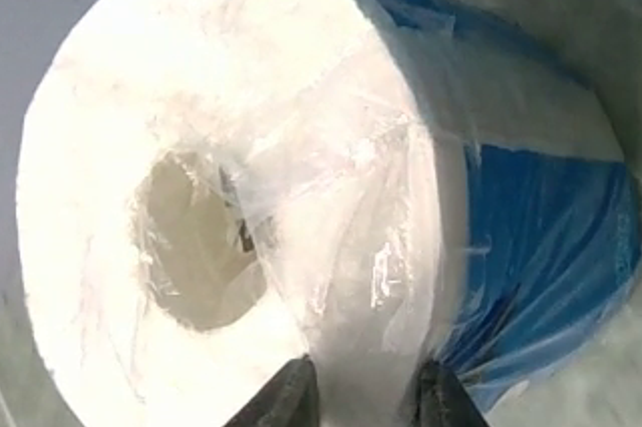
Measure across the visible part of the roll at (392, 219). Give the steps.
Physical size ≈ 14.2 cm
Opposite edges: (19, 204), (638, 230)
Size in the image = sqrt((638 - 19)^2 + (230 - 204)^2) = 620 px
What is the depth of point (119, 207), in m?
0.166
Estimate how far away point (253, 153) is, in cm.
14.9
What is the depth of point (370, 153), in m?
0.136
